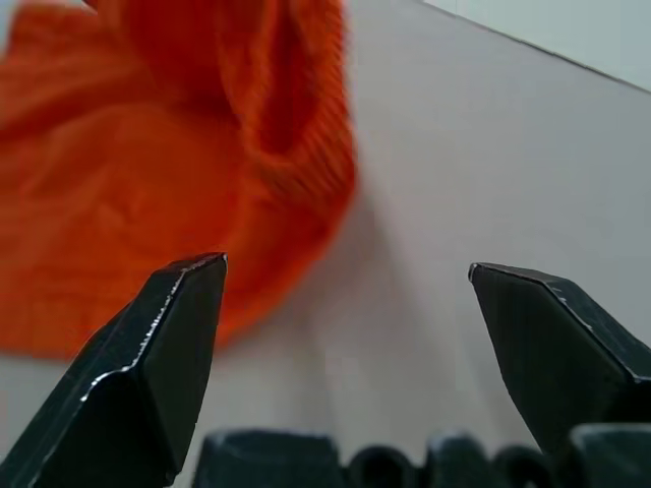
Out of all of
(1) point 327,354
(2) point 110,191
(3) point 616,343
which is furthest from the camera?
(2) point 110,191

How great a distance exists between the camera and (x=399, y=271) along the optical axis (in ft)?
0.593

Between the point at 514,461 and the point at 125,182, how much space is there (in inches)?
9.15

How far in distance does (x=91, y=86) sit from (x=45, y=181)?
74 mm

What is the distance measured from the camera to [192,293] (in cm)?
7.4

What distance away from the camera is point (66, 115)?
0.833 feet

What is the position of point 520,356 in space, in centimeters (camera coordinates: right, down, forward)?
(4.0, 2.3, 8.0)

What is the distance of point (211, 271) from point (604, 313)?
75 millimetres

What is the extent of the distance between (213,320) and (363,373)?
0.281 ft

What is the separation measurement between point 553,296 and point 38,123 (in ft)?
0.970

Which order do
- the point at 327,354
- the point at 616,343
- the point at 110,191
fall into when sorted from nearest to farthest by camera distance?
the point at 616,343 → the point at 327,354 → the point at 110,191

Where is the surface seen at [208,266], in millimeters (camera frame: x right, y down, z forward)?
(-24, 5, 86)

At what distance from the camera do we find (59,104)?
0.836ft

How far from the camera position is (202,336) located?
8.0 cm

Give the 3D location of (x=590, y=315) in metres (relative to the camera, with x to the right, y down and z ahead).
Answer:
(0.045, 0.012, 0.066)

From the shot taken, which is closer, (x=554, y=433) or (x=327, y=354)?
(x=554, y=433)

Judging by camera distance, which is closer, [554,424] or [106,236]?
[554,424]

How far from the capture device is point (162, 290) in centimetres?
7.0

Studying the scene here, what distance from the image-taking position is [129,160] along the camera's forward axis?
0.239 m

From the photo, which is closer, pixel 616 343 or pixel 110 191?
pixel 616 343

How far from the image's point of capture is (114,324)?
63 mm

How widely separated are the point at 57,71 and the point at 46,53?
0.80 inches

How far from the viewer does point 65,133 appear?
0.808 ft
